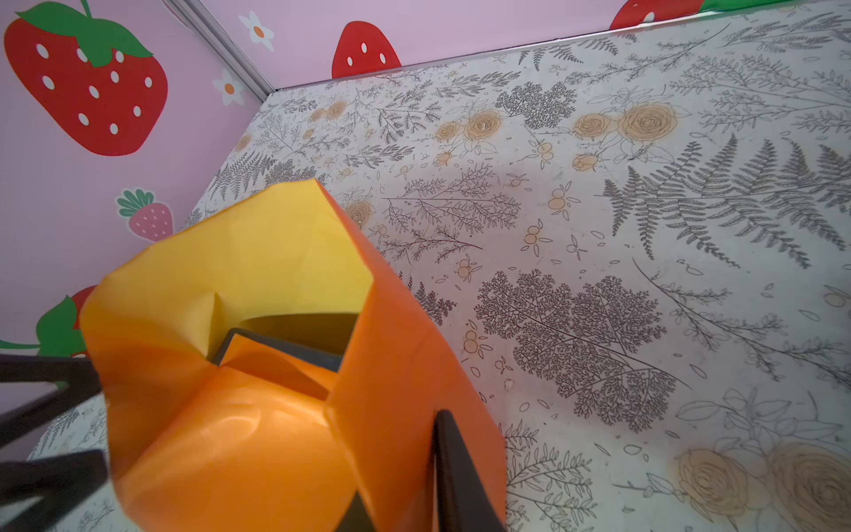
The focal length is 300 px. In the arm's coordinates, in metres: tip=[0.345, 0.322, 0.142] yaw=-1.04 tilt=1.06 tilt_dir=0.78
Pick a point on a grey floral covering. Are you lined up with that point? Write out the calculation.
Grey floral covering: at (598, 194)
Going straight down, the gripper lands at: (422, 430)
Offset right in the picture ≈ 0.102 m
Offset up in the picture ≈ 0.166 m
Picture right, in the arm's axes = (cos(yaw), sin(yaw)) = (cos(-1.04), sin(-1.04)) = (0.506, -0.862)
Picture up, in the arm's axes = (-sin(yaw), cos(yaw)) = (0.862, 0.506)
Move = offset right · picture right + offset up · picture up = 0.102 · (0.506, -0.862) + 0.166 · (0.862, 0.506) = (0.195, -0.004) m
Target = tip + move = (0.345, 0.322) + (0.195, -0.004) = (0.540, 0.318) m
Length of the move = √(0.195² + (-0.004)²) = 0.195 m
Lined up (within 0.02 m)? 0.195 ≥ 0.02, so no
